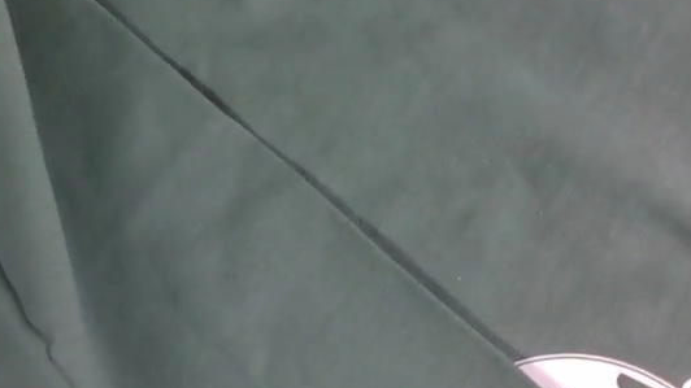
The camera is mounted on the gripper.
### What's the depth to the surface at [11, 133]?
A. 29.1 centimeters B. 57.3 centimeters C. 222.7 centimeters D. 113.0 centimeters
A

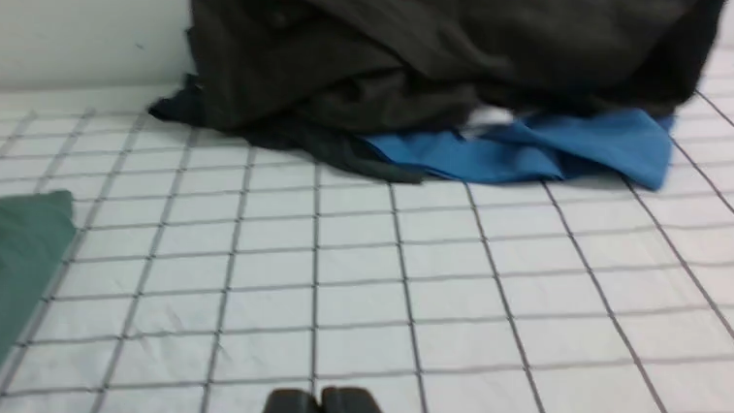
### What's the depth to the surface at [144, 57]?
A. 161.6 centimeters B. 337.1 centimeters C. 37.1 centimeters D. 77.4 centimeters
D

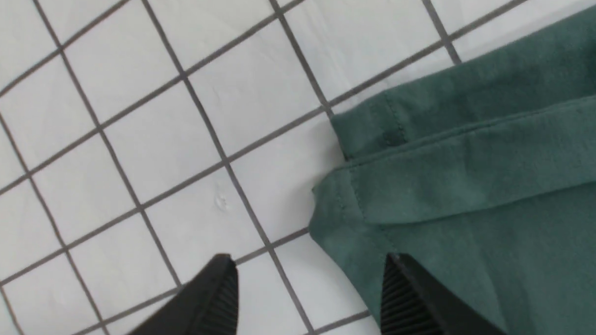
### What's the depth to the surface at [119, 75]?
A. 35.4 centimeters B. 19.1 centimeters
B

